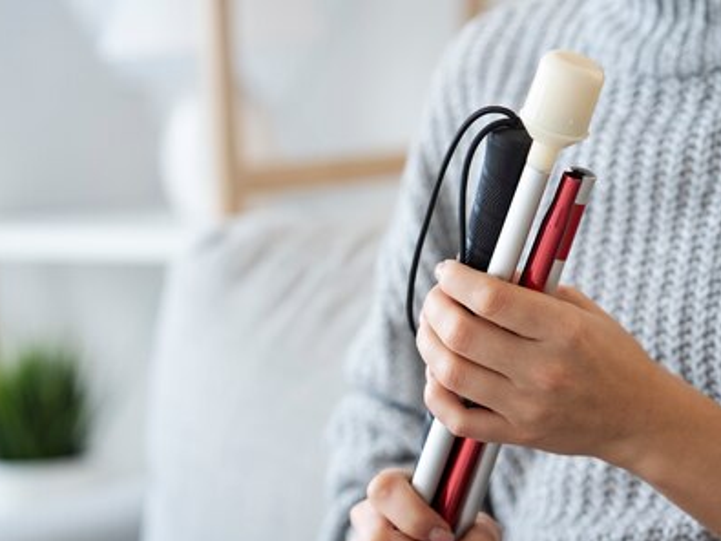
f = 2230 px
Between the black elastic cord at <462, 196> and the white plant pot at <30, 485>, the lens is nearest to the black elastic cord.
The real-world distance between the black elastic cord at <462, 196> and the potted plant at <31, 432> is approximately 99 centimeters.
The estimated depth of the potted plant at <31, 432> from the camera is 176 centimeters.
